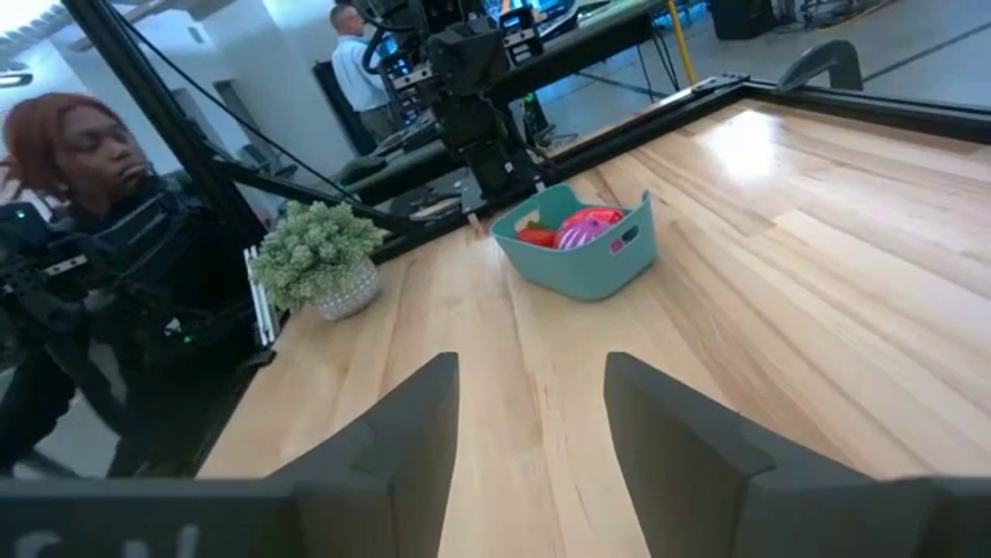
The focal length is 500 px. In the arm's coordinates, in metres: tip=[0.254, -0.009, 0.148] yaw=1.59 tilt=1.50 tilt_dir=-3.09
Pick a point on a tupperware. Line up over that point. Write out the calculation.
Tupperware: pixel (586, 272)
Going straight down, the gripper lands: below the image
Error right in the image ≈ 0.015 m
Error up in the image ≈ 0.279 m
Image right, in the arm's axes = (cos(yaw), sin(yaw)) = (cos(1.59), sin(1.59)) = (-0.019, 1.000)
Image up, in the arm's axes = (-sin(yaw), cos(yaw)) = (-1.000, -0.019)
Move = error right * image right + error up * image up = 0.015 * (-0.019, 1.000) + 0.279 * (-1.000, -0.019) = (-0.279, 0.010) m
Target = tip + move = (0.254, -0.009) + (-0.279, 0.010) = (-0.025, 0.001) m
Distance to move = sqrt((-0.279)^2 + 0.010^2) = 0.279 m
Lined up already (within 0.02 m)? 0.279 >= 0.02, so no
